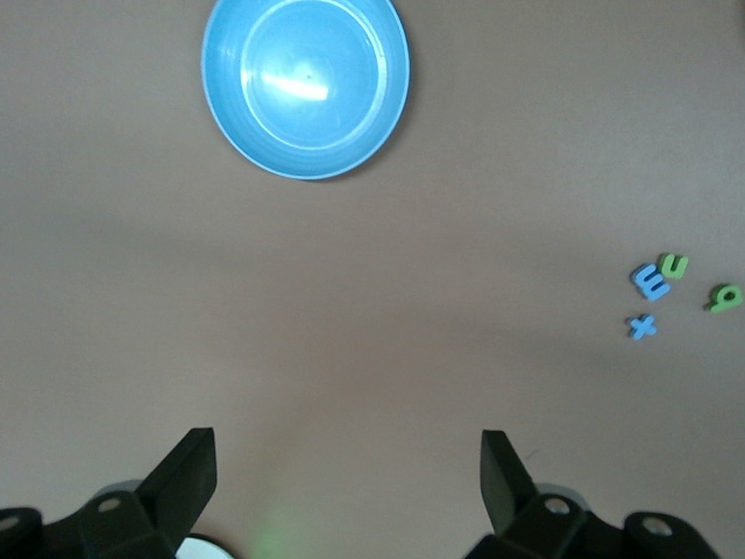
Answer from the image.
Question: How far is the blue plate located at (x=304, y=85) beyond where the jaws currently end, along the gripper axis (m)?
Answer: 0.304 m

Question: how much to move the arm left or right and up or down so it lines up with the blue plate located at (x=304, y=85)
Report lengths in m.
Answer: left 0.062 m, then up 0.234 m

